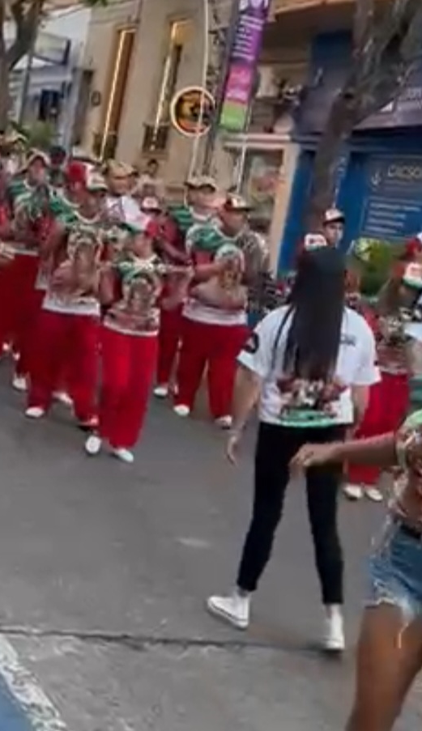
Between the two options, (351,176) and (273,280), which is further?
(351,176)

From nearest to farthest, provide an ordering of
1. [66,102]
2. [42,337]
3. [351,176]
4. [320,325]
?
[320,325] < [42,337] < [351,176] < [66,102]

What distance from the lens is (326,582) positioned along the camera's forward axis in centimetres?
625

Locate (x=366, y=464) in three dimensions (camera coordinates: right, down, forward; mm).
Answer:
(431, 273, 4434)

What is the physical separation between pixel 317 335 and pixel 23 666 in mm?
1695

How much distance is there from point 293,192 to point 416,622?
75.0 feet

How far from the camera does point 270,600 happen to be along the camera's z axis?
274 inches

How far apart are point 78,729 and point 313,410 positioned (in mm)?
1737

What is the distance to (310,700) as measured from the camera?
5688 millimetres

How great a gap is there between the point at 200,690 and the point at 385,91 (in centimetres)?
1175

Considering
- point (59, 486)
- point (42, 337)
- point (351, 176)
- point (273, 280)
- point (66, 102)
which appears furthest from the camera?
point (66, 102)

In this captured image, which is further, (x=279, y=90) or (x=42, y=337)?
(x=279, y=90)

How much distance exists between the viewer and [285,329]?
623 centimetres

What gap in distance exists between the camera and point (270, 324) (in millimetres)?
6357

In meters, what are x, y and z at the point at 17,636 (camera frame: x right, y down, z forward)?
(-0.71, 0.99, 5.82)

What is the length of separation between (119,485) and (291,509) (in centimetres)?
101

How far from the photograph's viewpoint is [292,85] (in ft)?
88.8

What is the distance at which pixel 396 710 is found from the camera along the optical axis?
4259 mm

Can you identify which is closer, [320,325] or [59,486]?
[320,325]

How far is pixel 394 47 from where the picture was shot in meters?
16.8

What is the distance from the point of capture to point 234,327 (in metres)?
11.3

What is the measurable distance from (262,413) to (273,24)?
20.7m

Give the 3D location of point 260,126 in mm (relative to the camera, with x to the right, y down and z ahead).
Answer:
(871, -4213, 27928)
